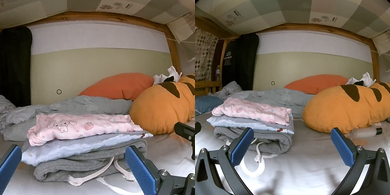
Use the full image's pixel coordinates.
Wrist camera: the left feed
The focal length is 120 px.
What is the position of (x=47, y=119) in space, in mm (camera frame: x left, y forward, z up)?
(122, 279, -53)

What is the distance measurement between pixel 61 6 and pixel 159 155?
1.038 meters

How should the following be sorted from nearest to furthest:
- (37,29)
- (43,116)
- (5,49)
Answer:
(43,116)
(5,49)
(37,29)

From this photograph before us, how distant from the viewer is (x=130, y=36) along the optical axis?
106.7 centimetres

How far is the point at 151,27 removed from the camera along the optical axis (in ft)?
3.645

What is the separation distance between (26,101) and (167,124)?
3.037ft

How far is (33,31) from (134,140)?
3.515 ft

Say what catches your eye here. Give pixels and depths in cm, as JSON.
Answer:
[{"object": "folded grey pants", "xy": [85, 164], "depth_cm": 23.4}]

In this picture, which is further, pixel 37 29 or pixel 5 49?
pixel 37 29

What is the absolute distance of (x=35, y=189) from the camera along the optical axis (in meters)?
0.169

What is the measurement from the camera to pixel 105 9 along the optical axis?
0.854 metres

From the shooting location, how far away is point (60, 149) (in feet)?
0.720

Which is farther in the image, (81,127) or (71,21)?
(71,21)

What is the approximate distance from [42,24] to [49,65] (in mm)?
409

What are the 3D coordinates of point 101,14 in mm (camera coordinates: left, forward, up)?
(-77, 947, 763)

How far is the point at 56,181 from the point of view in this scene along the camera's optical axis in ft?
0.676

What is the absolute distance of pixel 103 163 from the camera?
0.250 m

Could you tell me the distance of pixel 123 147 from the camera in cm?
26.3
